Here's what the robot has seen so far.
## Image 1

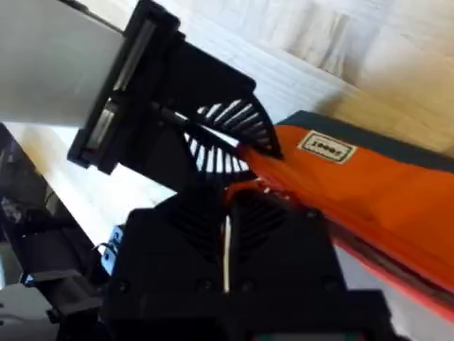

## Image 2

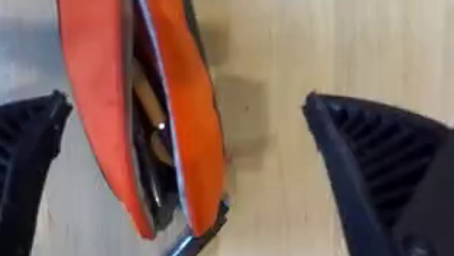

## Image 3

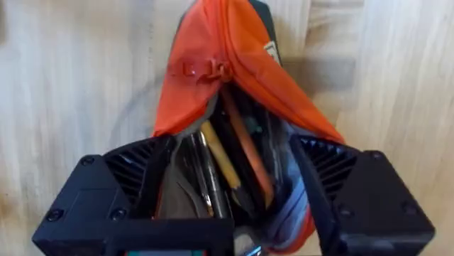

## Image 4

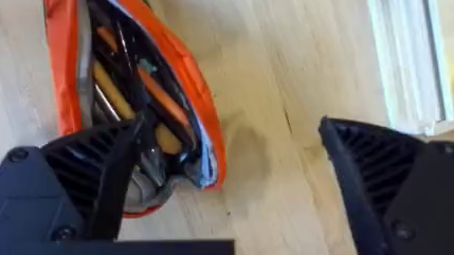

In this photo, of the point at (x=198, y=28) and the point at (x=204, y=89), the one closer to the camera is the point at (x=204, y=89).
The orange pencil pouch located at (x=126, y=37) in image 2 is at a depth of 277 mm.
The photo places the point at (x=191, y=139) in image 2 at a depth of 311 mm.
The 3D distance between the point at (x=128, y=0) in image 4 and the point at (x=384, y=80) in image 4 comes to 316 mm.
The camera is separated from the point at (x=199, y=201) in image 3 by 229 mm.
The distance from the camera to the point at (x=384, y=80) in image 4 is 454 mm.
